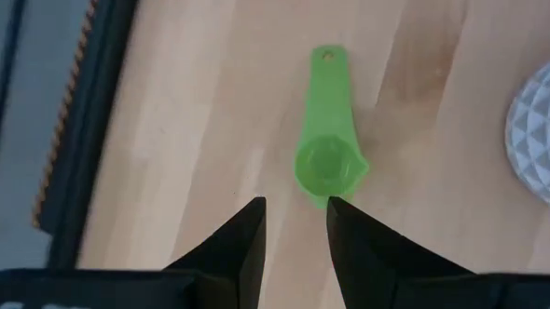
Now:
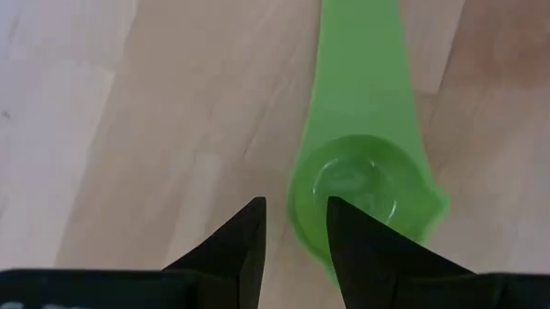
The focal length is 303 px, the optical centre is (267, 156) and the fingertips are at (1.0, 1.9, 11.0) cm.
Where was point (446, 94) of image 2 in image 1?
[379, 109]
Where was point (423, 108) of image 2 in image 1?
[365, 117]
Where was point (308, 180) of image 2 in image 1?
[303, 160]
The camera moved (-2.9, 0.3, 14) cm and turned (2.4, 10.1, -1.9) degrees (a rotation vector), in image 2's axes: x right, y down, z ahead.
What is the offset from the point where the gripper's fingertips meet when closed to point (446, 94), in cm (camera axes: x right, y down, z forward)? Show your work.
Match in image 1: (379, 109)
Lens distortion: small
Without the rotation = (379, 109) rotated by (-2.4, -10.1, 1.9) degrees = (322, 127)
Parallax in x = 322 - 446 = -124 px
Pixels from centre = 322 - 267 = 55 px
Depth = (focal length * move right - pixels from centre * move ahead) / parallax = (303 * (-2.9) - 55 * 14) / (-124) = (-878.7 - 770) / (-124) = -1648.7 / (-124) = 13.3 cm
Right of the camera = (x - centre x) * depth / focal length = (446 - 267) * 13.3 / 303 = 7.9 cm
Down from the camera = (y - centre y) * depth / focal length = (94 - 156) * 13.3 / 303 = -2.7 cm
From the fingertips = (right, down, depth) - fingertips = (7.9, -2.7, 13.3) - (1.0, 1.9, 11.0) = (6.9, -4.6, 2.3) cm
If I closed now, would that point be between the fingertips? no
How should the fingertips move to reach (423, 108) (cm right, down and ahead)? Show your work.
Match in image 1: (365, 117)
Lens distortion: small
Without the rotation = (365, 117) rotated by (-2.4, -10.1, 1.9) degrees = (309, 133)
Parallax in x = 309 - 423 = -114 px
Pixels from centre = 309 - 267 = 42 px
Depth = (focal length * move right - pixels from centre * move ahead) / parallax = (303 * (-2.9) - 42 * 14) / (-114) = (-878.7 - 588) / (-114) = -1466.7 / (-114) = 12.9 cm
Right of the camera = (x - centre x) * depth / focal length = (423 - 267) * 12.9 / 303 = 6.6 cm
Down from the camera = (y - centre y) * depth / focal length = (108 - 156) * 12.9 / 303 = -2.0 cm
From the fingertips = (right, down, depth) - fingertips = (6.6, -2.0, 12.9) - (1.0, 1.9, 11.0) = (5.6, -3.9, 1.9) cm
If I closed now, would that point be between the fingertips? no
